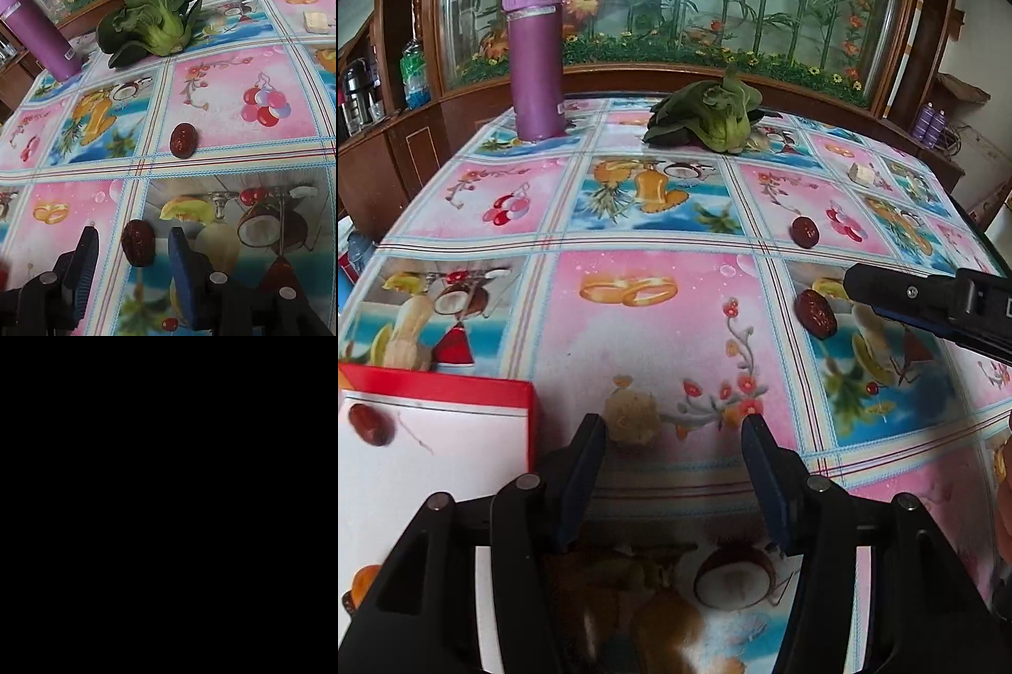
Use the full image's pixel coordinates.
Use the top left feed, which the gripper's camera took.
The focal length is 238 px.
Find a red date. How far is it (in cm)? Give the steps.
Pixel: (138, 248)
Opposite edges: (138, 219), (138, 267)
Apparent size = 267 − 219 = 48 px
Real size ≈ 3.0 cm
Depth = focal length × real size / apparent size = 238 × 3.0 / 48 = 14.9 cm
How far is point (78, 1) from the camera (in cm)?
99.0
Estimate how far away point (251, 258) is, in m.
0.111
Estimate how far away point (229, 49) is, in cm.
21.6
